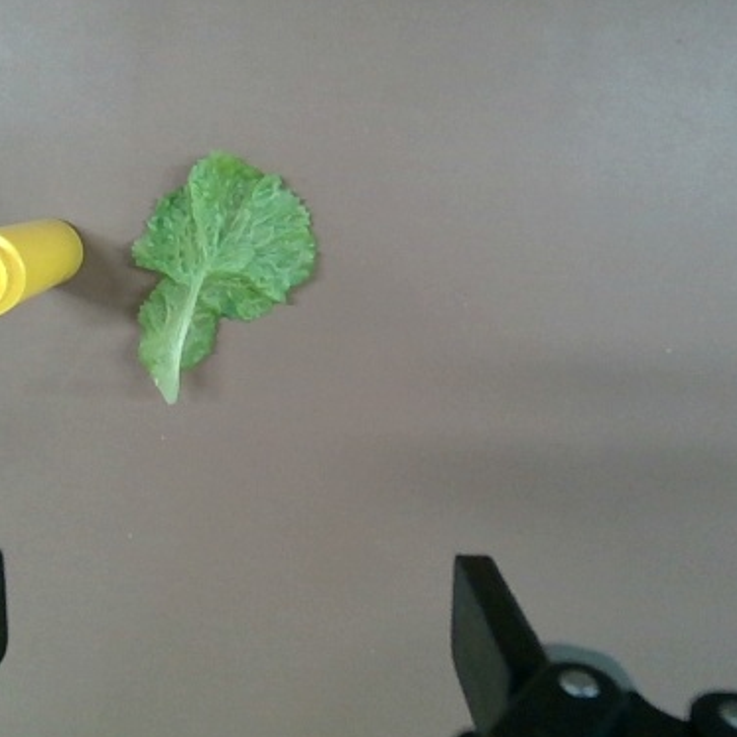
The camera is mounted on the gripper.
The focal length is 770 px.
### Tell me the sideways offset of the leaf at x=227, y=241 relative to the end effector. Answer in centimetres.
left: 2.7

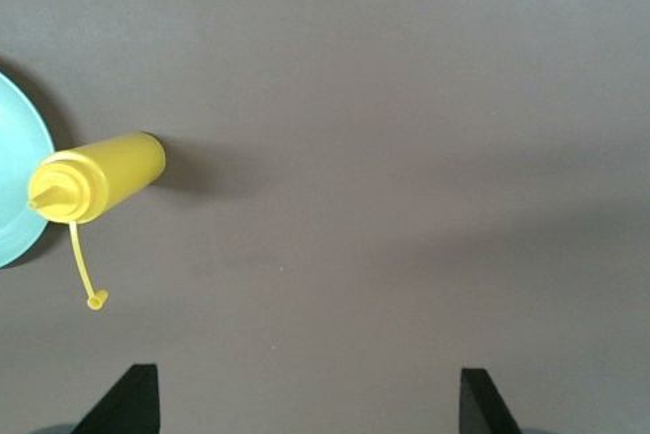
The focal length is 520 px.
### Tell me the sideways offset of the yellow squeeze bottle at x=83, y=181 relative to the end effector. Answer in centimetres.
left: 14.9

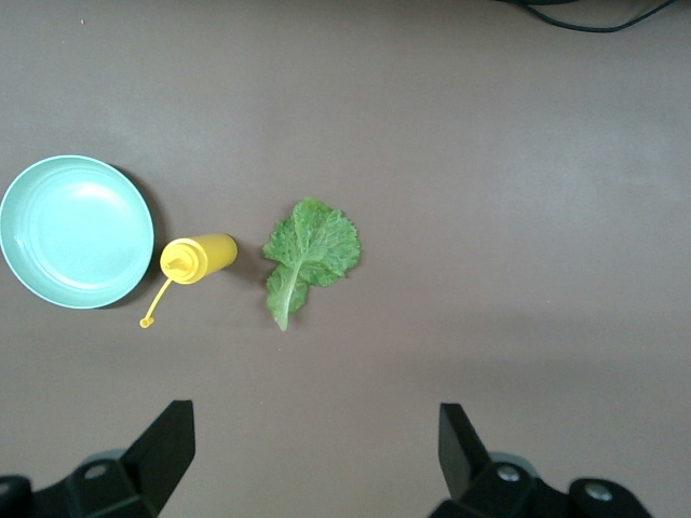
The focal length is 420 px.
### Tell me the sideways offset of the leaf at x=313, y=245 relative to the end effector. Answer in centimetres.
left: 3.1

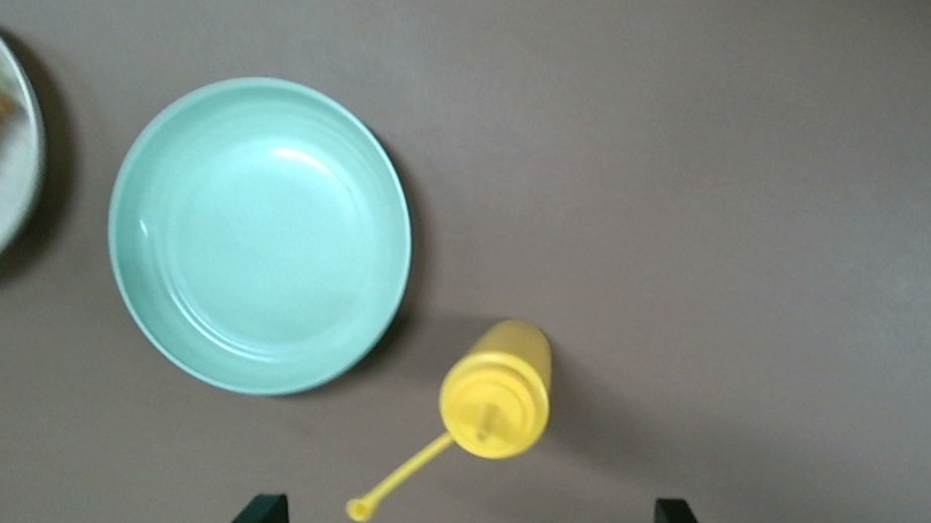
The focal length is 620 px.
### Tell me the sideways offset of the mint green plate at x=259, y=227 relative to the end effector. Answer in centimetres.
left: 15.9

